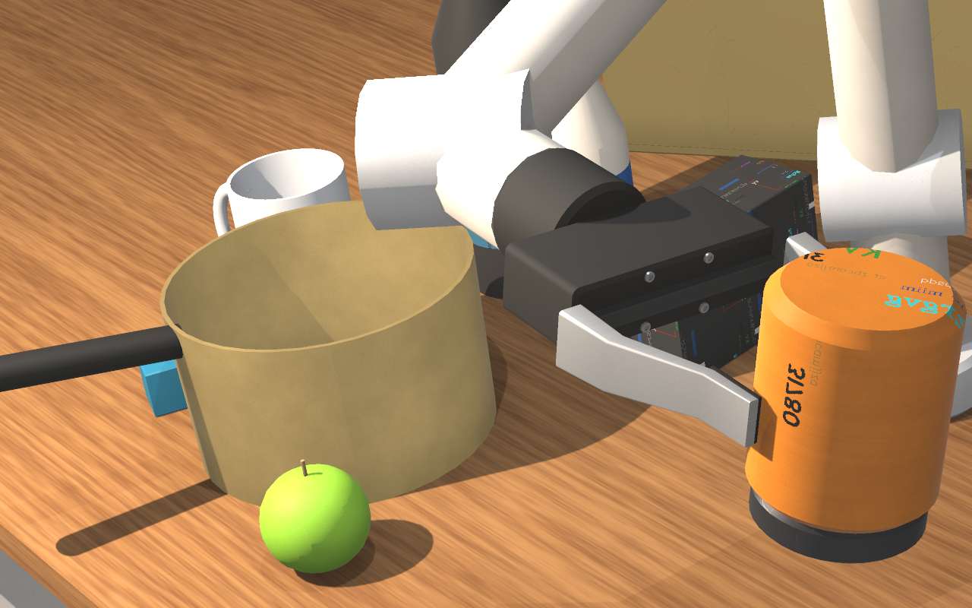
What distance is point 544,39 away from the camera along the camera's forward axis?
3.914ft

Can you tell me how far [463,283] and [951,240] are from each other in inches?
15.21

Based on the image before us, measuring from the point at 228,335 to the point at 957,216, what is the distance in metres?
0.493

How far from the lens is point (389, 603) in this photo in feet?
4.608

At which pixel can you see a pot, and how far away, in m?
(320, 396), 1.462 m

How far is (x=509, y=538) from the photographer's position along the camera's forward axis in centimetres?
144.4

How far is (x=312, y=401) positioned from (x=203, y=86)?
747 mm

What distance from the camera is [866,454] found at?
0.974m

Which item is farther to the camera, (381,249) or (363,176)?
(381,249)

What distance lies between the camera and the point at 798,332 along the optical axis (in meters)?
0.962

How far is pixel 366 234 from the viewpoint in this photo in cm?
162.6

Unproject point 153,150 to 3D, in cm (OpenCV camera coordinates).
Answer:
(-27.8, -12.8, 204.2)

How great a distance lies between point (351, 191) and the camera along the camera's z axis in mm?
1910

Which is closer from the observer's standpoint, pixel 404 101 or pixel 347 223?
pixel 404 101

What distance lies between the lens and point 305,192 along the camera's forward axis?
1.652 m

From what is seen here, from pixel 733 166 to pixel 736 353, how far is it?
128 millimetres

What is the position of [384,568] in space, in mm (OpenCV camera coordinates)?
(-60, 155, 1437)

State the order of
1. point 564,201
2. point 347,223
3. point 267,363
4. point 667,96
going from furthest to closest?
1. point 667,96
2. point 347,223
3. point 267,363
4. point 564,201
